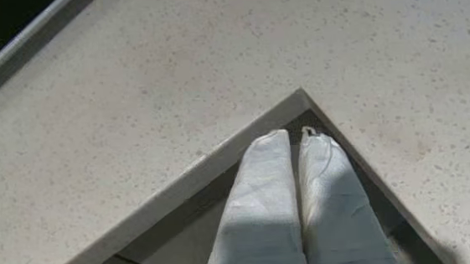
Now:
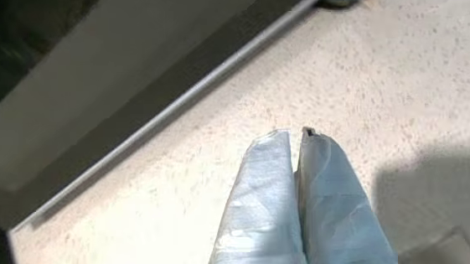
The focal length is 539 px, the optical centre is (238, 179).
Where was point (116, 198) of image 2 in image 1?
out of view
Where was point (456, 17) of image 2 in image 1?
out of view
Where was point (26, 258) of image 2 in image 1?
out of view
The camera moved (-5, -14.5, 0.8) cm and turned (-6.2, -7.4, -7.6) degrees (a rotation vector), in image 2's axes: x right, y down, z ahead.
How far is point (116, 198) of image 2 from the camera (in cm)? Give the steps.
Same point in image 1: out of view, so can't triangulate
Estimated depth ≈ 52.9 cm
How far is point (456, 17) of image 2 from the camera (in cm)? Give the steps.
Same point in image 1: out of view, so can't triangulate
Estimated depth ≈ 46.0 cm
